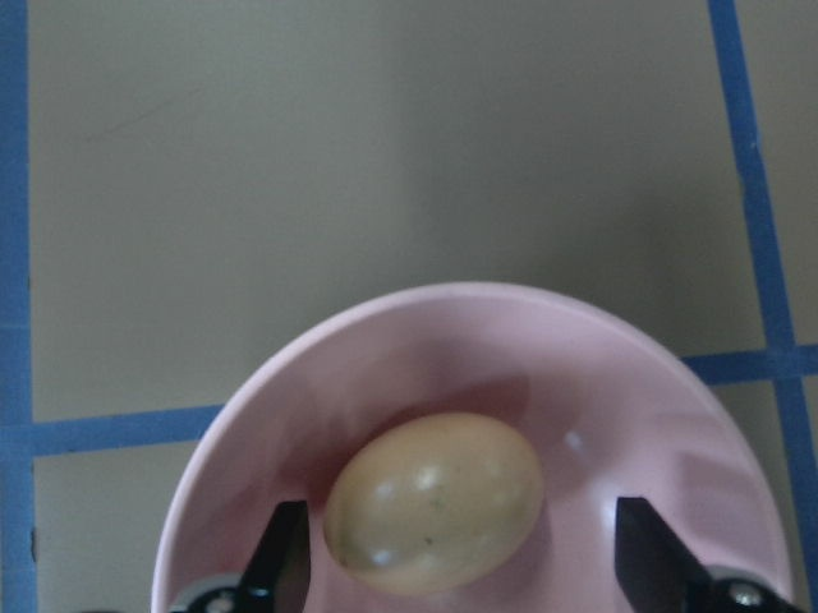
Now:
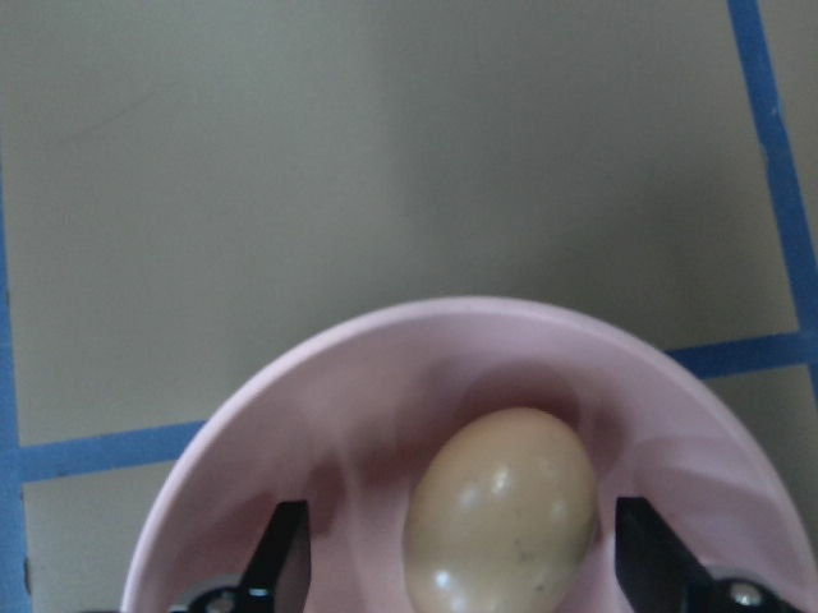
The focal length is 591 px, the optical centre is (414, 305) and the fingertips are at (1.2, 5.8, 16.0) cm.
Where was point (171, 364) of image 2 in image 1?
[181, 351]
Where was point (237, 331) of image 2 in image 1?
[245, 322]
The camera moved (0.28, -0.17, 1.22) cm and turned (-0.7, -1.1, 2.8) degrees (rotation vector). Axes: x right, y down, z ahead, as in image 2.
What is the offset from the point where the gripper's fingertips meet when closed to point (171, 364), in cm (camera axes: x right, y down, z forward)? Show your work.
Match in image 1: (181, 351)
Lens distortion: small
Without the rotation = (181, 351) rotated by (0.7, 1.1, -2.8) degrees = (197, 354)
Parallax in x = 197 - 171 = 26 px
Pixels from centre = 197 - 414 = -217 px
Depth = (focal length * move right - pixels from centre * move ahead) / parallax = (591 * 0.28 - (-217) * 1.22) / 26 = (165.48 - (-264.74)) / 26 = 430.22 / 26 = 16.5 cm
Right of the camera = (x - centre x) * depth / focal length = (171 - 414) * 16.5 / 591 = -6.8 cm
Down from the camera = (y - centre y) * depth / focal length = (364 - 305) * 16.5 / 591 = 1.6 cm
From the fingertips = (right, down, depth) - fingertips = (-6.8, 1.6, 16.5) - (1.2, 5.8, 16.0) = (-8.0, -4.2, 0.5) cm
Between the fingers? no
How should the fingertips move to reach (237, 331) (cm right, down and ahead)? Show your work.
Match in image 1: (245, 322)
Lens distortion: small
Without the rotation = (245, 322) rotated by (0.7, 1.1, -2.8) degrees = (258, 323)
Parallax in x = 258 - 237 = 21 px
Pixels from centre = 258 - 414 = -156 px
Depth = (focal length * move right - pixels from centre * move ahead) / parallax = (591 * 0.28 - (-156) * 1.22) / 21 = (165.48 - (-190.32)) / 21 = 355.8 / 21 = 16.9 cm
Right of the camera = (x - centre x) * depth / focal length = (237 - 414) * 16.9 / 591 = -5.1 cm
Down from the camera = (y - centre y) * depth / focal length = (331 - 305) * 16.9 / 591 = 0.7 cm
From the fingertips = (right, down, depth) - fingertips = (-5.1, 0.7, 16.9) - (1.2, 5.8, 16.0) = (-6.3, -5.1, 0.9) cm
Between the fingers? no
